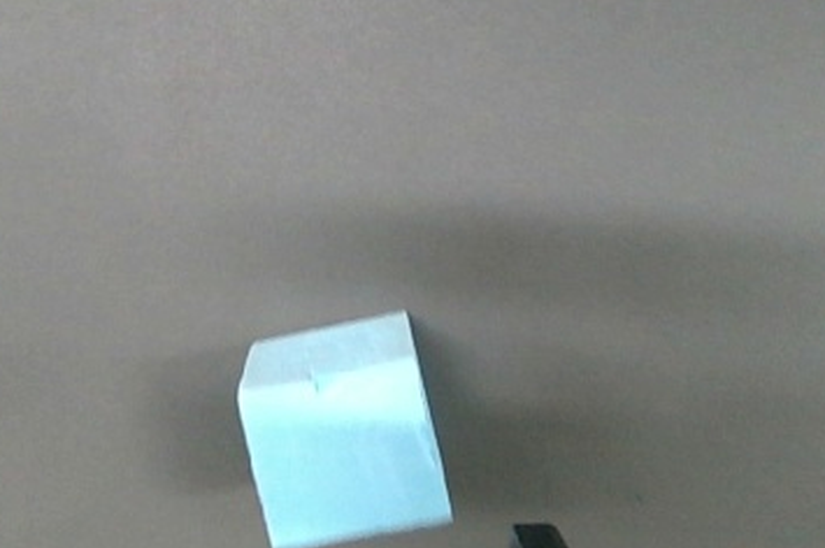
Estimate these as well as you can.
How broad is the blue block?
5.9 centimeters
